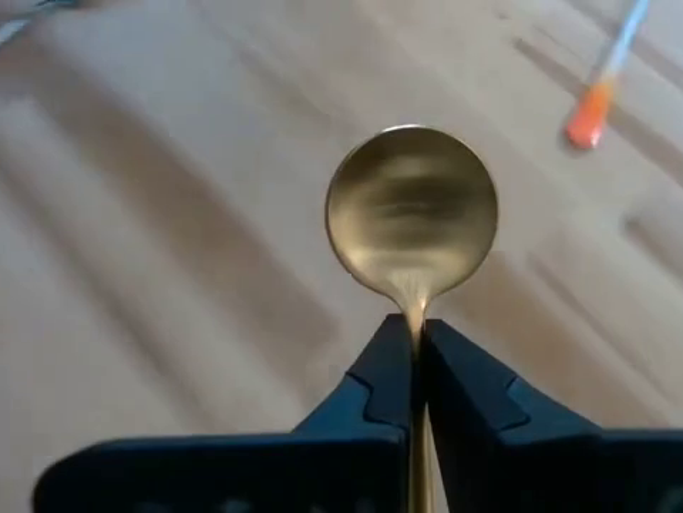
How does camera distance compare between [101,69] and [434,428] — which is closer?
[434,428]

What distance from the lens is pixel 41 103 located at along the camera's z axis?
0.279 metres

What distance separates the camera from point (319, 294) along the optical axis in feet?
0.774

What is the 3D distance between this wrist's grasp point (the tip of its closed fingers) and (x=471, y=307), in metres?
0.126

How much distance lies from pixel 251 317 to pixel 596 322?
0.172m

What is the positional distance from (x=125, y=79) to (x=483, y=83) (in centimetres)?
20.4

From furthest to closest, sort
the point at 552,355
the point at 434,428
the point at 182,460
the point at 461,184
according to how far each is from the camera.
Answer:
the point at 552,355 → the point at 461,184 → the point at 434,428 → the point at 182,460

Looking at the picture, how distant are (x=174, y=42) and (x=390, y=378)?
0.272 meters

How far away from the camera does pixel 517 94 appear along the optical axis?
0.246 metres

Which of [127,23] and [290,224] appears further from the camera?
[127,23]

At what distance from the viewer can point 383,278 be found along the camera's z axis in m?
0.107

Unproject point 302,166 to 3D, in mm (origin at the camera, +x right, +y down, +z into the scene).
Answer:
(-21, -49, 252)

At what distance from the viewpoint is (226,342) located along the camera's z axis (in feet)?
0.775

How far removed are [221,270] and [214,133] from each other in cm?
7.8

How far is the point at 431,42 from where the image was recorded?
0.848 ft

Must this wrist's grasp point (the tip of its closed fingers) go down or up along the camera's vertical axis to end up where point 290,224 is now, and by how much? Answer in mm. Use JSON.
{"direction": "up", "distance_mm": 35}

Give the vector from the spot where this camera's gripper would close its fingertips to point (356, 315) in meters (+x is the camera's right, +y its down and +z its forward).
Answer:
(-0.013, 0.011, 0.124)

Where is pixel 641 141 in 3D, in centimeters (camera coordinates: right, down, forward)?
(16.0, -6.1, 23.2)

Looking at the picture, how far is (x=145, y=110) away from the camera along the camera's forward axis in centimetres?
27.0

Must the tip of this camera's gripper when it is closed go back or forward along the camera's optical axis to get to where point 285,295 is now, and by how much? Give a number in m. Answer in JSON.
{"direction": "forward", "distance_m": 0.130}

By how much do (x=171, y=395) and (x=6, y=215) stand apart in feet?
0.452

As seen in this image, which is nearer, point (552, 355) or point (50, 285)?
point (552, 355)

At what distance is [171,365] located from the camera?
237mm

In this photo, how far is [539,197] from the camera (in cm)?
23.2

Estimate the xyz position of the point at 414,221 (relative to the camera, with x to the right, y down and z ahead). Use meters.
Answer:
(0.018, -0.008, 0.109)

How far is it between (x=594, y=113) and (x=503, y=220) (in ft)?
0.260

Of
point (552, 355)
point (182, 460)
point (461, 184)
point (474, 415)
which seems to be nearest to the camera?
point (182, 460)
